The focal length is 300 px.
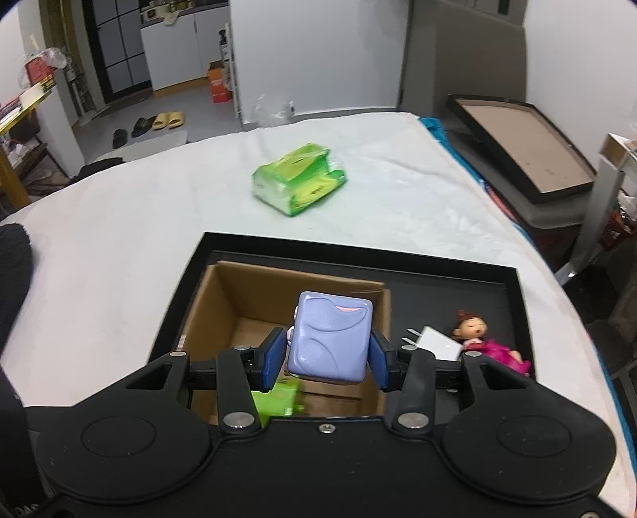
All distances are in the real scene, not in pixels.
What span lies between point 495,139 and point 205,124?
5.378 ft

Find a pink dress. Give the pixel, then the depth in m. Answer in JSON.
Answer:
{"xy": [484, 339], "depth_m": 0.303}

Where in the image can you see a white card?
(436,343)

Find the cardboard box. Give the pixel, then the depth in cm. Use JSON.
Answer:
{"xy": [223, 303], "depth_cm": 26.9}

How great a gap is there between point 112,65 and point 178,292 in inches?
128.73

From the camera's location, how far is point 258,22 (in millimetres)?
1020

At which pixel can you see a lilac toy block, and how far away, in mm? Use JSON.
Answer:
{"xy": [329, 338], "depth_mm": 124}

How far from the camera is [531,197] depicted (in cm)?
48.3

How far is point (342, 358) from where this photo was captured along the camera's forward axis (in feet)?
0.393

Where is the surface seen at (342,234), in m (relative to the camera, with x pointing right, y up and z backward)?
(0.022, 0.039, -0.412)

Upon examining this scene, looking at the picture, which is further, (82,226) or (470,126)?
(470,126)

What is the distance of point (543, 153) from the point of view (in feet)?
1.954

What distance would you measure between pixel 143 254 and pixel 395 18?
1591 mm

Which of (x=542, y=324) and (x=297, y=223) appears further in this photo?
(x=297, y=223)

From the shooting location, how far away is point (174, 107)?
1814 millimetres

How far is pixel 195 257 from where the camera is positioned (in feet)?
1.119

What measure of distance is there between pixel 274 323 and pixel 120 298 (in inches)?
9.12

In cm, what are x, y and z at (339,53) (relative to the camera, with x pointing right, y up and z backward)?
(6.5, 106.6, -124.9)

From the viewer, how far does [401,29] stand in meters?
1.185

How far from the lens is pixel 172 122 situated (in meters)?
1.587

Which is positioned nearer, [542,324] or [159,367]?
[159,367]

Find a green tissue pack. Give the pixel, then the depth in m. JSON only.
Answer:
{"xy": [299, 179], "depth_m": 0.449}
